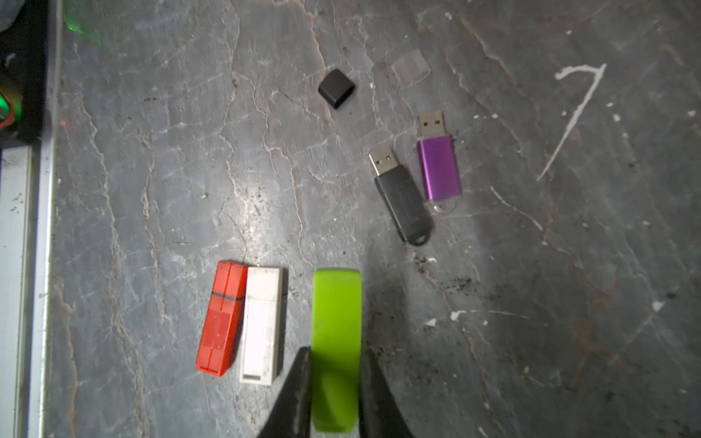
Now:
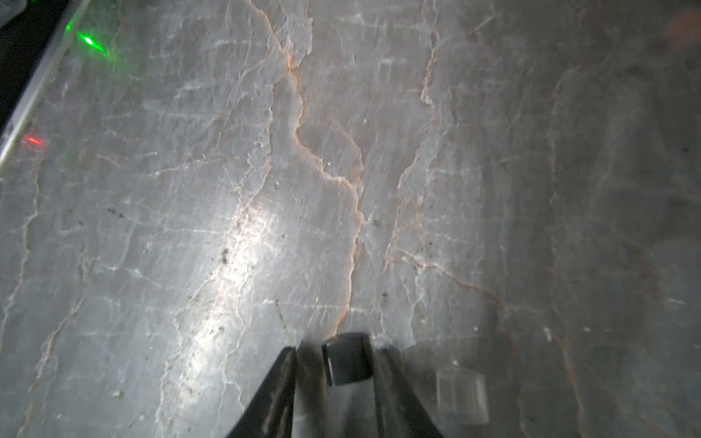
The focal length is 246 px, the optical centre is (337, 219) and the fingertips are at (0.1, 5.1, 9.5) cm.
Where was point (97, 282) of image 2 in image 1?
[158, 144]
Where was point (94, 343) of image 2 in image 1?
[174, 178]
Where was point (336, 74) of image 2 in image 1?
out of view
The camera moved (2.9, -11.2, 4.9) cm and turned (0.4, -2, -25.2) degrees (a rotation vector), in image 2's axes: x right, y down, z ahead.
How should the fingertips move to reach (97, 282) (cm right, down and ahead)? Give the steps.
Same point in image 1: (158, 144)
Lens distortion: small
With the camera's turn undone = (158, 144) rotated by (-0.4, 2, 25.2) degrees = (218, 82)
Shift in y = 82 - 282 = -200 px
Pixels from centre = 82 - 219 = -137 px
Depth = (focal length * move down - pixels from centre * move ahead) / shift = (246 * (-11.2) - (-137) * 4.9) / (-200) = (-2755.2 - (-671.3)) / (-200) = -2083.9 / (-200) = 10.4 cm
Right of the camera ≈ -10.2 cm
Down from the camera ≈ 2.5 cm
Offset = (right, down, depth) - fingertips = (-10.2, 2.5, 10.4) - (0.1, 5.1, 9.5) = (-10.3, -2.6, 0.9) cm
Between the fingers? no
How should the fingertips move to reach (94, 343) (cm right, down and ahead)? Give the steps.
Same point in image 1: (174, 178)
Lens distortion: small
With the camera's turn undone = (174, 178) rotated by (-0.4, 2, 25.2) degrees = (218, 118)
Shift in y = 118 - 343 = -225 px
Pixels from centre = 118 - 219 = -101 px
Depth = (focal length * move down - pixels from centre * move ahead) / shift = (246 * (-11.2) - (-101) * 4.9) / (-225) = (-2755.2 - (-494.9)) / (-225) = -2260.3 / (-225) = 10.0 cm
Right of the camera ≈ -9.9 cm
Down from the camera ≈ 4.7 cm
Offset = (right, down, depth) - fingertips = (-9.9, 4.7, 10.0) - (0.1, 5.1, 9.5) = (-10.0, -0.4, 0.5) cm
Between the fingers? no
